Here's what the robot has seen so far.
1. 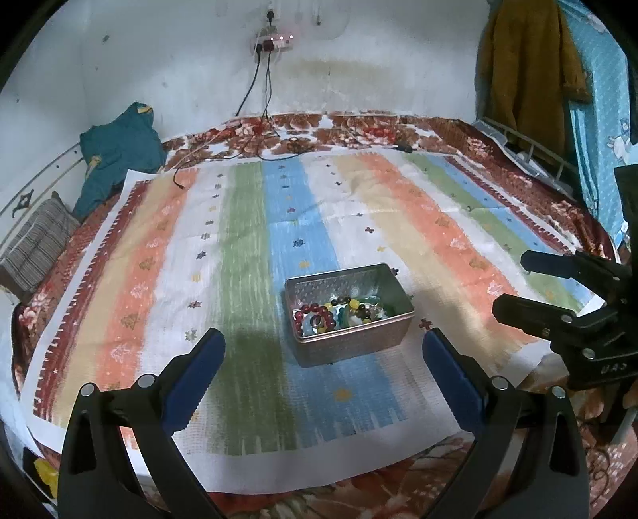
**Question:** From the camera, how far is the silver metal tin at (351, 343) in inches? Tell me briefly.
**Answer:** 10.6 in from the camera.

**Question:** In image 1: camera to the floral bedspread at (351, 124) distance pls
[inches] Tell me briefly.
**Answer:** Roughly 37.5 in from the viewpoint.

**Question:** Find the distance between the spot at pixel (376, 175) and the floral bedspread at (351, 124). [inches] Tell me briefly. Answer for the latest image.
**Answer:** Just about 17.4 in.

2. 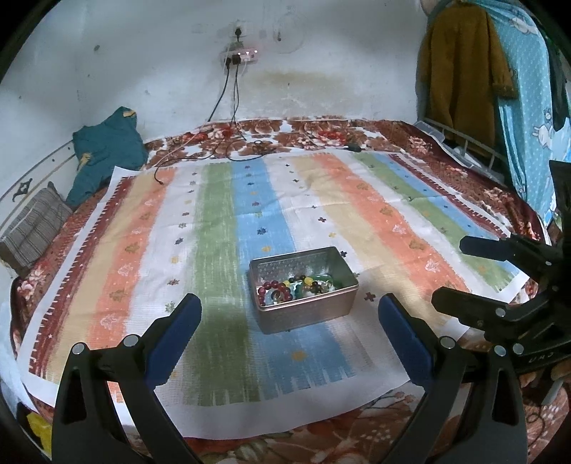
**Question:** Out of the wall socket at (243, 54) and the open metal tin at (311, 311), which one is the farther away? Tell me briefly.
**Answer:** The wall socket, I'd say.

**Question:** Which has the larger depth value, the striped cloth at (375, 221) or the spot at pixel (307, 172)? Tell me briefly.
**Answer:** The spot at pixel (307, 172), by depth.

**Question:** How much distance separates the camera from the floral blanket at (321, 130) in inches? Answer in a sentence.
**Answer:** It's 40.3 in away.

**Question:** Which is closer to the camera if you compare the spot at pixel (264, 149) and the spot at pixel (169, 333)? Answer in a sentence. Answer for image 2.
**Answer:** The spot at pixel (169, 333) sits closer.

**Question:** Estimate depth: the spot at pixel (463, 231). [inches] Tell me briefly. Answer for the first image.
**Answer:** Depth: 19.7 in.

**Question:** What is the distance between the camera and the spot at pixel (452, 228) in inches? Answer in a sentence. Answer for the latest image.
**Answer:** I'd estimate 19.8 in.

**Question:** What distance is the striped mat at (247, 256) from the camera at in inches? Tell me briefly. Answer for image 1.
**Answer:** Approximately 16.8 in.

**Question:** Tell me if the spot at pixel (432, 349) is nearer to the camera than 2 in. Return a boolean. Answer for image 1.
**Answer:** False

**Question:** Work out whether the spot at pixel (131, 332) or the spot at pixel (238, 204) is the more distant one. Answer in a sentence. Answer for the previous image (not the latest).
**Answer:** The spot at pixel (238, 204) is farther.

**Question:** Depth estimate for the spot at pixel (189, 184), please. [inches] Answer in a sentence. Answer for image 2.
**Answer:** It's 25.7 in away.

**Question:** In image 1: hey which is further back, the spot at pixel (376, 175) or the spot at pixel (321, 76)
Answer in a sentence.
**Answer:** I think the spot at pixel (321, 76).

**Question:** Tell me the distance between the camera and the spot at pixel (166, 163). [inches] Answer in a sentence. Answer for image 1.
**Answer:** I'd estimate 30.1 in.

